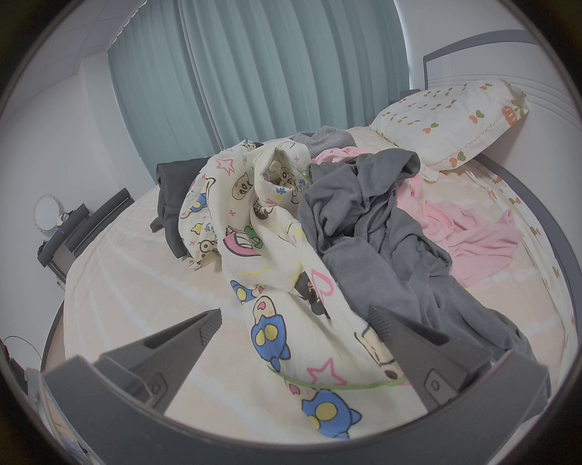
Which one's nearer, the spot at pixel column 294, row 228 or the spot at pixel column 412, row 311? The spot at pixel column 412, row 311 is closest.
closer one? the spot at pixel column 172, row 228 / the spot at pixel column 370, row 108 Looks like the spot at pixel column 172, row 228.
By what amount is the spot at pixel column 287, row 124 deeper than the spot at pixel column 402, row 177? 100.6 cm behind.
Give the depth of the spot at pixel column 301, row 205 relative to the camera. Maybe 15.3 cm.
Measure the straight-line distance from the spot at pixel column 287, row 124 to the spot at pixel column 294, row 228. 135.3 cm
